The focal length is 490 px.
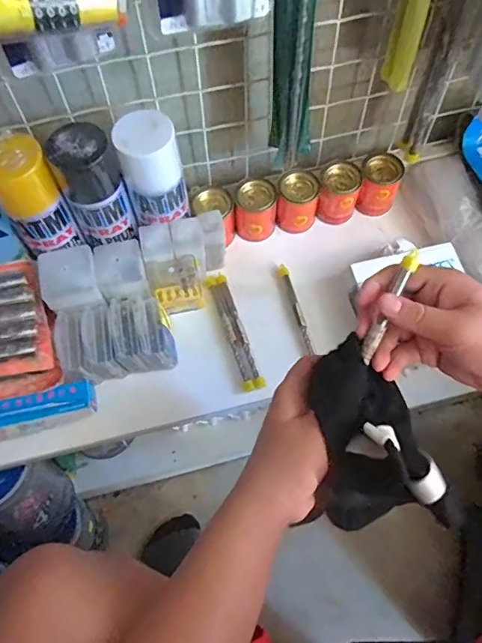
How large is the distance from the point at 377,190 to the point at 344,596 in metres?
0.629

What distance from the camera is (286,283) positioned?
0.628m

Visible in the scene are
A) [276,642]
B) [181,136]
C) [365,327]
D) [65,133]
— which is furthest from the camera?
[276,642]

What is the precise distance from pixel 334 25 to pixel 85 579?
22.65 inches

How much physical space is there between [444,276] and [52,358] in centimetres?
40.7

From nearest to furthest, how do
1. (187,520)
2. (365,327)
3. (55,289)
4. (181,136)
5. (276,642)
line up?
(365,327) → (55,289) → (181,136) → (276,642) → (187,520)

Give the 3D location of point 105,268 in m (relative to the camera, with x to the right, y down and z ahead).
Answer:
(-0.153, -0.060, 0.554)

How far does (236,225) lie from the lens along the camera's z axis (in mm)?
657

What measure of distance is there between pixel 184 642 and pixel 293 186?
0.504m

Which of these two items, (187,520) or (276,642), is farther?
(187,520)

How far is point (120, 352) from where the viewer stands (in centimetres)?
54.2

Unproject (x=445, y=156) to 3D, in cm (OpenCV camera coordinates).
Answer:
(27.8, -22.4, 66.6)

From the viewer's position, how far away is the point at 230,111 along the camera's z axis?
0.600 metres

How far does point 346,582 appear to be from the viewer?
0.799 metres

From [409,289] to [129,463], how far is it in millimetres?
607

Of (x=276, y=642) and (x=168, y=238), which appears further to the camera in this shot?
(x=276, y=642)

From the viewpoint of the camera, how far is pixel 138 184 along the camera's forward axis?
513 millimetres

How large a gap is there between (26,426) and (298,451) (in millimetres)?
340

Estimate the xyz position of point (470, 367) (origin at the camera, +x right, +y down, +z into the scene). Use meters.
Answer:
(0.177, 0.036, 0.378)

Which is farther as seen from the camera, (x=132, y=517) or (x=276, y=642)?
(x=132, y=517)

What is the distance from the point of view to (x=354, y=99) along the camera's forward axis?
1.978 ft

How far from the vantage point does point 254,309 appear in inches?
24.10

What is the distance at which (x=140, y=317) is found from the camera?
56.2cm
